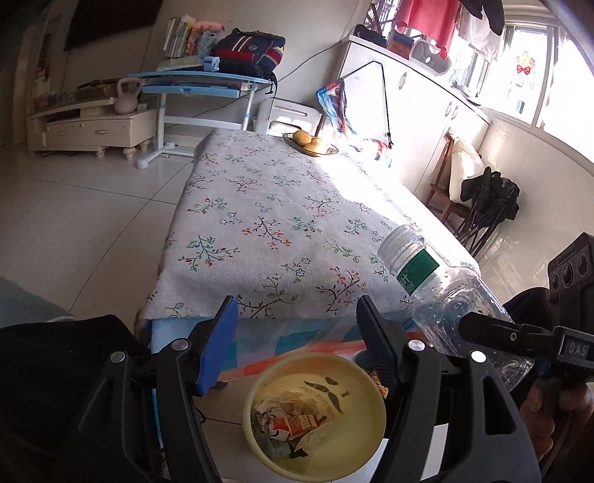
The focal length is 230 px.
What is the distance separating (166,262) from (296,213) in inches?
6.95

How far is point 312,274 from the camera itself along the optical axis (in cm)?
21.8

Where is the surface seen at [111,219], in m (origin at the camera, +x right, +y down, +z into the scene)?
(-0.789, -0.095, 0.749)

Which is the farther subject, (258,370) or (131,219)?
(131,219)

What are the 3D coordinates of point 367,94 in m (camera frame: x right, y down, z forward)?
(0.416, -0.854, 1.085)

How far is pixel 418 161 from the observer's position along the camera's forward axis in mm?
1353

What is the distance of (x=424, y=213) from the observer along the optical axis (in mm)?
446

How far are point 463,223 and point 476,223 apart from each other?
160mm

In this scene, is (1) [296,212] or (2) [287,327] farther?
(1) [296,212]

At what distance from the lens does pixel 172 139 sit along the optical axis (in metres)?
1.395

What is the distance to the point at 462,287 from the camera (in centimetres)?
12.0

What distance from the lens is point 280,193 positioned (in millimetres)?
336

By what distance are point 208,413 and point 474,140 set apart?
207.2 cm

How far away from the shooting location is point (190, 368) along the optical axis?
0.065 m

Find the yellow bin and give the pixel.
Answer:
(368, 442)

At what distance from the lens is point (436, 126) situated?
118.0 cm

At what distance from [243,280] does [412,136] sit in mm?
1506

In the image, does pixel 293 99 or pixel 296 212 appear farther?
pixel 293 99
